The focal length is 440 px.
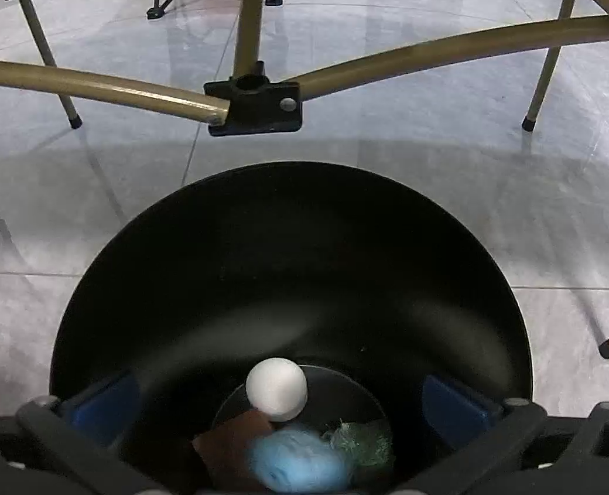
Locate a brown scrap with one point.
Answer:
[232, 447]

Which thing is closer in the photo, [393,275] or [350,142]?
[393,275]

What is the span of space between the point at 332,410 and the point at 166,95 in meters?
0.34

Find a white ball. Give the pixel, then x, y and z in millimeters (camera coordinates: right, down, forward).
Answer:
(277,386), at (-25, 133, 402)

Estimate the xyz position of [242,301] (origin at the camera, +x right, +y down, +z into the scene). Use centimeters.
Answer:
(-4.7, 4.0, 32.4)

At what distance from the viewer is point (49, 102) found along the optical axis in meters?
0.78

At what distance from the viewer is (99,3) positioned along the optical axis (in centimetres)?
112.0

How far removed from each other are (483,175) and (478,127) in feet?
0.40

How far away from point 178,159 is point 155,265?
0.45 m

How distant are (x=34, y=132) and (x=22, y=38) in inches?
25.03

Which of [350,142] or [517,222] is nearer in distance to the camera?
[517,222]

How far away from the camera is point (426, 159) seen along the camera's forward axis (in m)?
0.65

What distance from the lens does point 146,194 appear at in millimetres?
609

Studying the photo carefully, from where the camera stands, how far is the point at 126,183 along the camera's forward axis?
2.054ft

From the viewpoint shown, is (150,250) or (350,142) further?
(350,142)

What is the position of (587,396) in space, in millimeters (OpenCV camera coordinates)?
(345, 173, 424)

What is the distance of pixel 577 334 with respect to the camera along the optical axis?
1.547 feet

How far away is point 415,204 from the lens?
0.749 ft

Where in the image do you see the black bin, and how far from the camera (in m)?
[290, 271], 0.310 m

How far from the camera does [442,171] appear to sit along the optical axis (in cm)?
63.0

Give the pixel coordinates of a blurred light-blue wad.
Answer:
[299,461]
